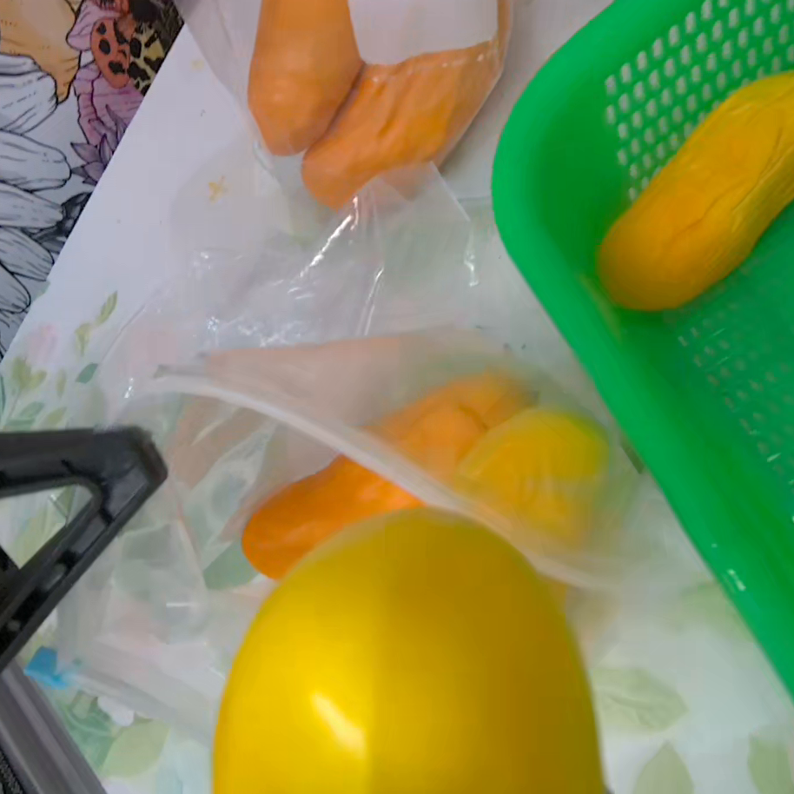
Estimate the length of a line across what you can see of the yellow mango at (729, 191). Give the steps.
True span ≈ 5.0 cm
Opposite edges: (682, 148), (768, 226)
Span in the image = √((768 - 682)² + (226 - 148)²) = 116 px
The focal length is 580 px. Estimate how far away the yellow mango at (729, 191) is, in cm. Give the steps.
Distance = focal length · true span / span in the image = 580 · 5.0 / 116 = 25.0 cm
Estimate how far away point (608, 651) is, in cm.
27.4
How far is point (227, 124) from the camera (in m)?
0.483
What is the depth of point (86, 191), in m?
0.590
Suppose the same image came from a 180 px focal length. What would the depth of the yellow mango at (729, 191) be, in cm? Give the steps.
Distance = focal length · true span / span in the image = 180 · 5.0 / 116 = 7.8 cm
